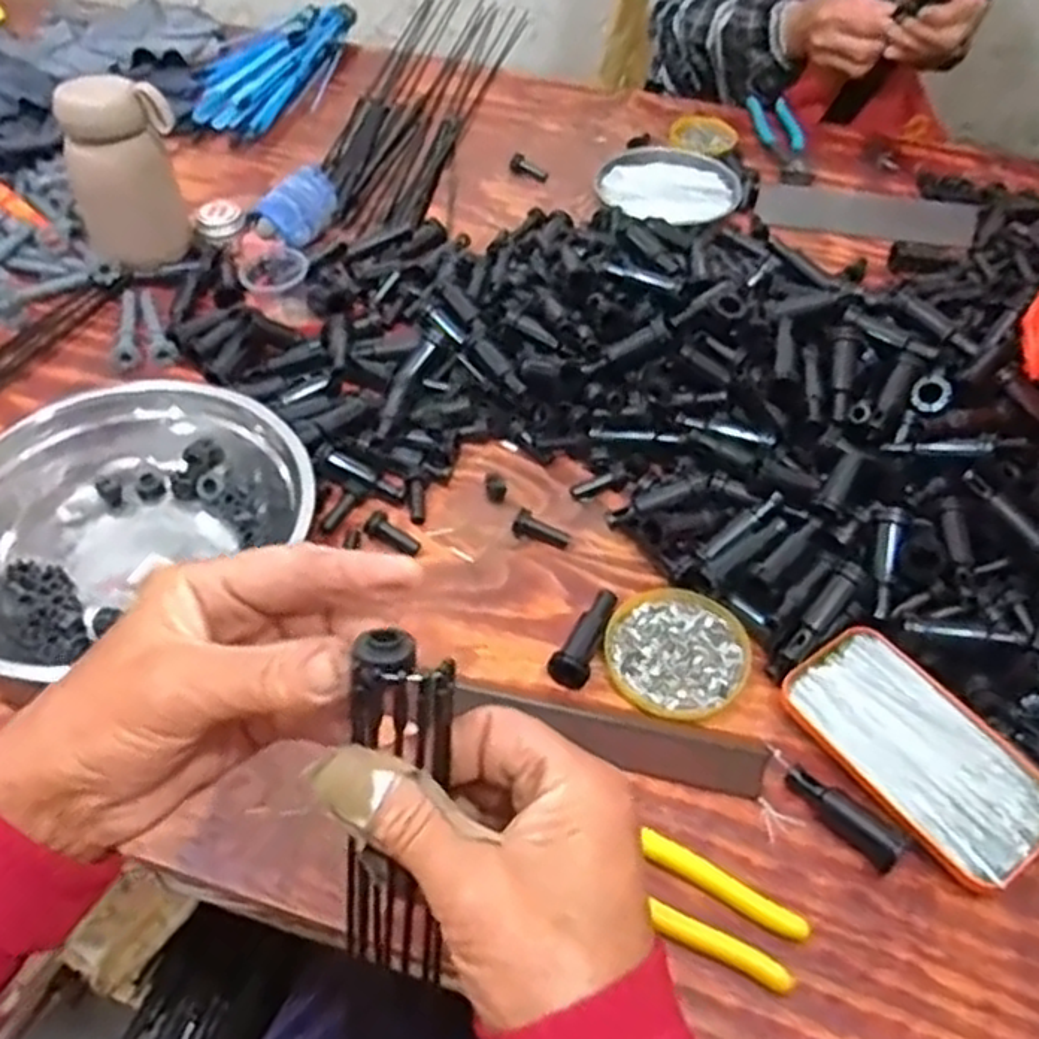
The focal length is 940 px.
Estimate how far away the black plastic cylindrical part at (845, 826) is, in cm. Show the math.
Edge pixels: (790, 767), (898, 862)
Actual span parallel to the image plane ≈ 7.3 cm
Span in the image = √((898 - 790)² + (862 - 767)²) = 144 px
Distance = focal length × actual span / span in the image = 940 × 7.3 / 144 = 47.7 cm
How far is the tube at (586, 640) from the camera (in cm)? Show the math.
Edge pixels: (602, 589), (563, 687)
Actual span parallel to the image plane ≈ 6.3 cm
Span in the image = √((602 - 563)² + (687 - 589)²) = 105 px
Distance = focal length × actual span / span in the image = 940 × 6.3 / 105 = 56.4 cm
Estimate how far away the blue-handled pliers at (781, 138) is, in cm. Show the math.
Edge pixels: (752, 95), (803, 185)
Actual span parallel to the image plane ≈ 10.6 cm
Span in the image = √((803 - 752)² + (185 - 95)²) = 103 px
Distance = focal length × actual span / span in the image = 940 × 10.6 / 103 = 96.7 cm
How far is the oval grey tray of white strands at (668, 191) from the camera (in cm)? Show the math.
Edge pixels: (596, 174), (741, 198)
Actual span parallel to the image plane ≈ 14.1 cm
Span in the image = √((741 - 596)² + (198 - 174)²) = 147 px
Distance = focal length × actual span / span in the image = 940 × 14.1 / 147 = 90.2 cm
